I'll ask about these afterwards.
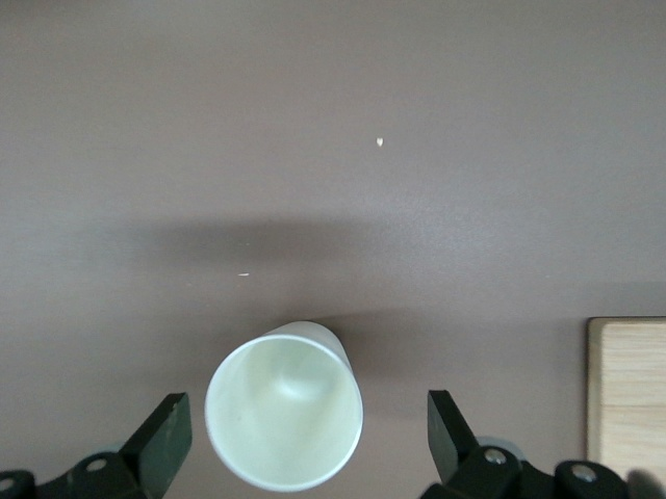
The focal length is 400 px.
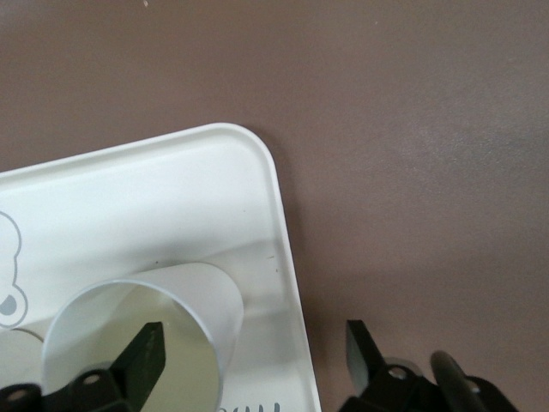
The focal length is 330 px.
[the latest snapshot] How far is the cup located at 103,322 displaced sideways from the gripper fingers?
left by 78 mm

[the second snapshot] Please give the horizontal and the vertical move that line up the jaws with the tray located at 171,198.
left by 55 mm, up by 59 mm

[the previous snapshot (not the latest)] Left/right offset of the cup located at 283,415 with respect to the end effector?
left by 20 mm

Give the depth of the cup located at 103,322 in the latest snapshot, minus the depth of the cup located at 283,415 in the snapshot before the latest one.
-74 mm

